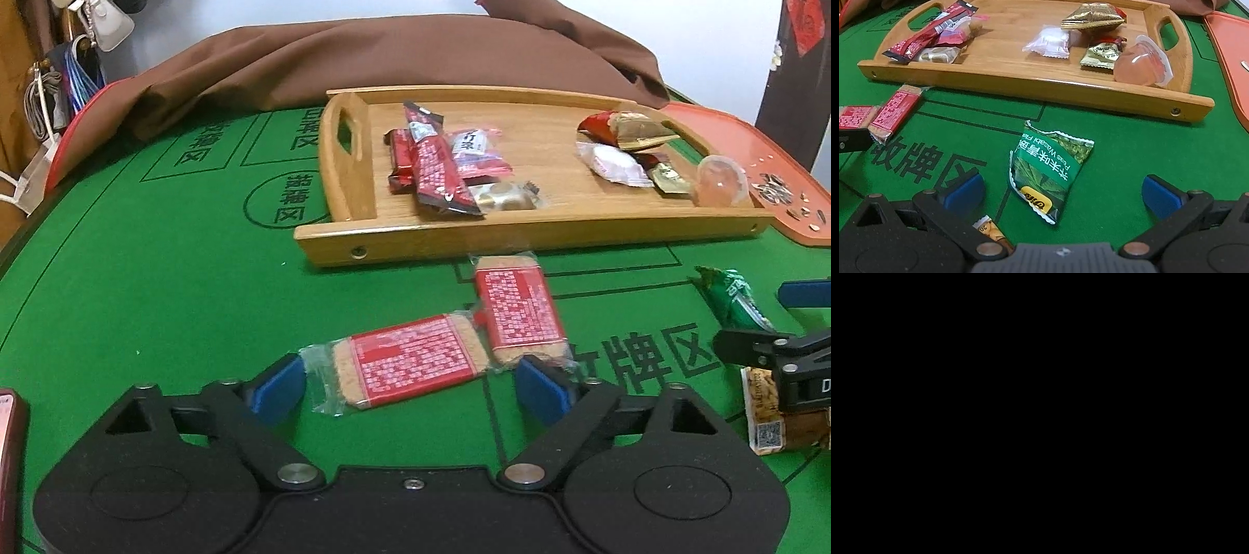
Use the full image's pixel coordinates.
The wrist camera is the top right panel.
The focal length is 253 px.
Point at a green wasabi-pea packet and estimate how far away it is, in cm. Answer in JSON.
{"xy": [1048, 167], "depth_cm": 14.6}
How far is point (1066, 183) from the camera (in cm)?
14.9
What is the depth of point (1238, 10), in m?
0.49
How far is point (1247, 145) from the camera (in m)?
0.18
